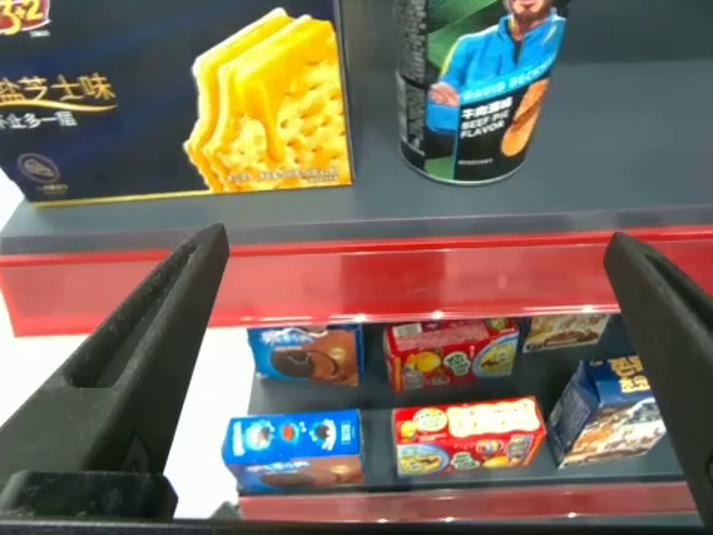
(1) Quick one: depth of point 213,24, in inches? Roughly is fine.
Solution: 8 inches.
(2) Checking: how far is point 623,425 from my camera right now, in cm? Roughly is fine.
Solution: 48 centimetres.
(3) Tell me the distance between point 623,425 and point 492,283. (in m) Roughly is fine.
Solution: 0.35 metres.
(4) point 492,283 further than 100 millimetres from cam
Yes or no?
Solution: Yes.
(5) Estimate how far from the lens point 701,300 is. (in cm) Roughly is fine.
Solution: 9 centimetres.
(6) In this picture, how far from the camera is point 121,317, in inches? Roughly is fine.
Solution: 4 inches.
